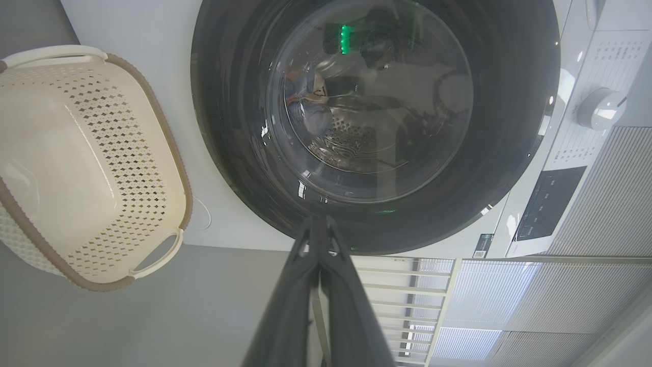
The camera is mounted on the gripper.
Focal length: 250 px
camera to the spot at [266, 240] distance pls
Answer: about 54.5 cm
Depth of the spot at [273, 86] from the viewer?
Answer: about 37.0 cm
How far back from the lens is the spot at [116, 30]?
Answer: about 36.5 cm
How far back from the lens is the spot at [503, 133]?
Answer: about 31.9 cm
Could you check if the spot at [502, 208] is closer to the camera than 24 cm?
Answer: no
